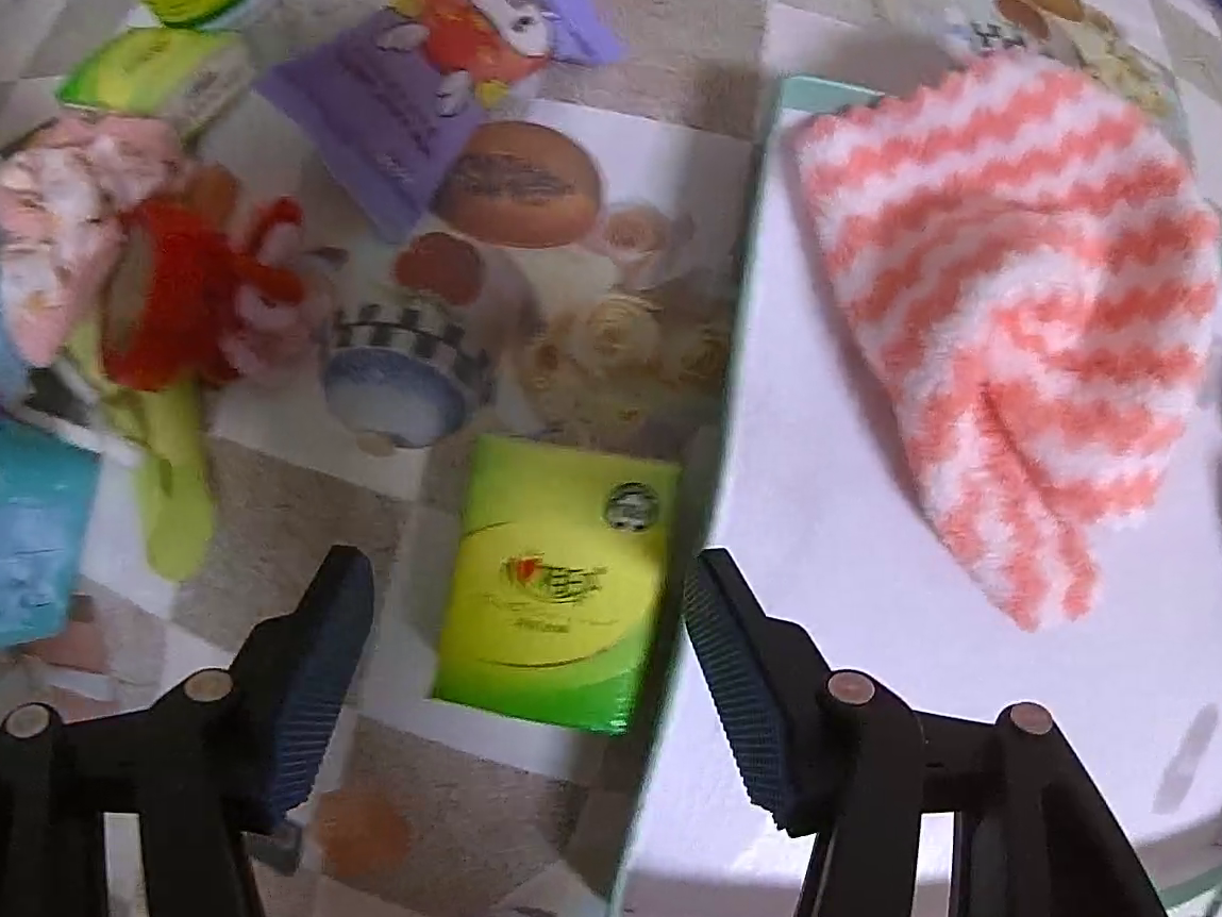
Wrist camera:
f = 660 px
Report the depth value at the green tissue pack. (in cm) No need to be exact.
14 cm from the camera.
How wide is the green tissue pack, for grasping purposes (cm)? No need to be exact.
Probably around 5 cm.
